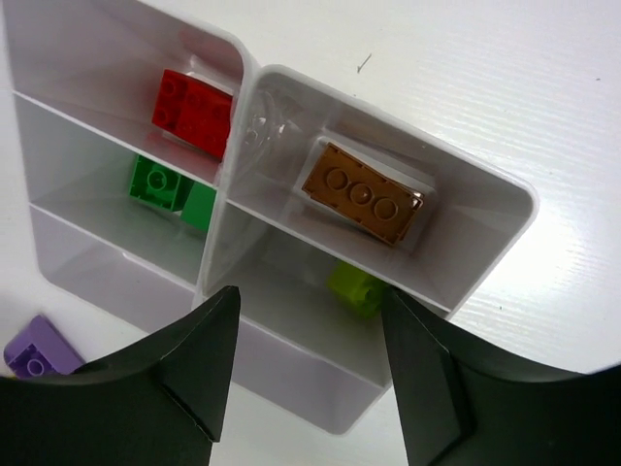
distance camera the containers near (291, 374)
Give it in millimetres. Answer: Approx. 234 millimeters.
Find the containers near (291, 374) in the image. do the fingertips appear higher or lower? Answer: Higher.
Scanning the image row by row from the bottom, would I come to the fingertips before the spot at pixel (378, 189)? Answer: Yes.
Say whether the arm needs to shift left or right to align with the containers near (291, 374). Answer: Left.
